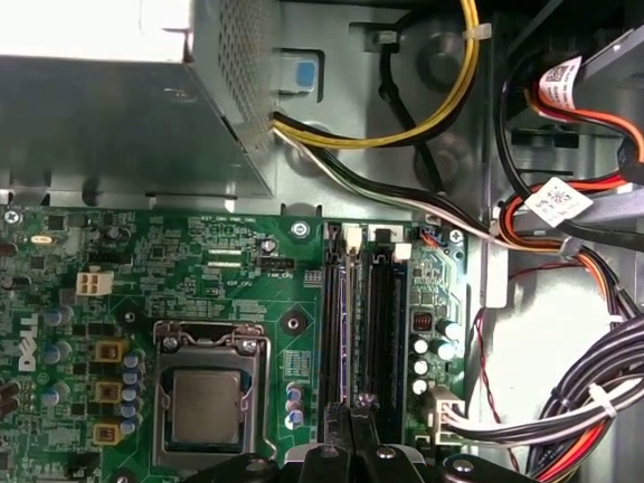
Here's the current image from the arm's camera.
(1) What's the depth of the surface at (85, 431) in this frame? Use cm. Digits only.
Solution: 20.0
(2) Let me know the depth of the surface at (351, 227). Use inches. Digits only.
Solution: 8.1
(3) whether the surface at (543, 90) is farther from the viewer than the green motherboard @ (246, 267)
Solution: No.
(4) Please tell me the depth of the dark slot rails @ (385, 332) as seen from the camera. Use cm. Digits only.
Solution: 19.5
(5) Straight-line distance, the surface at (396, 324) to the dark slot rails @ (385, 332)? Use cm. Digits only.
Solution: 0.7
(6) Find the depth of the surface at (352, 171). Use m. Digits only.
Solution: 0.202
